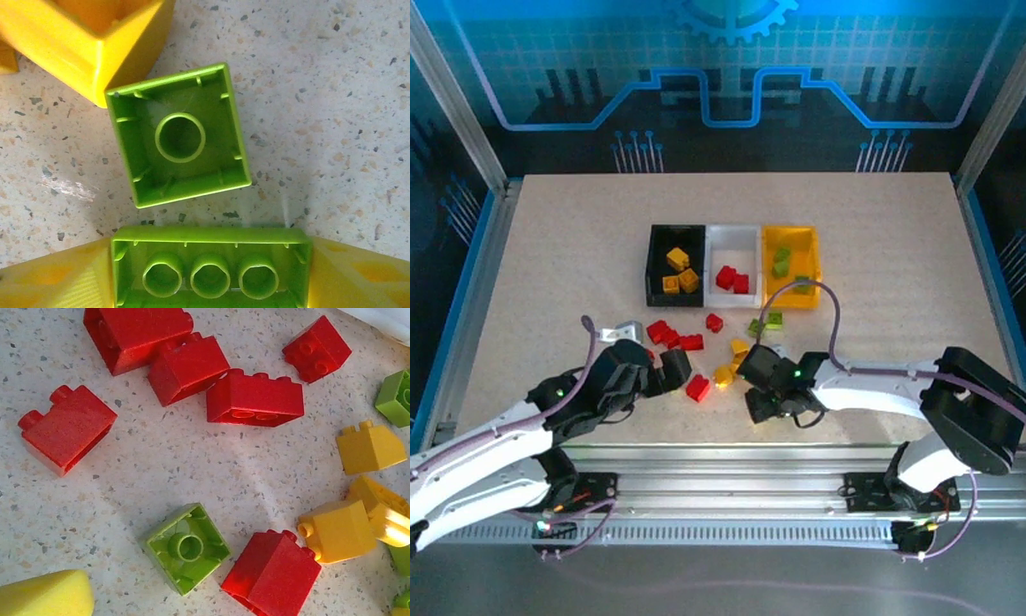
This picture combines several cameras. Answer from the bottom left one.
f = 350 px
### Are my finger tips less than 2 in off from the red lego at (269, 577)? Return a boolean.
false

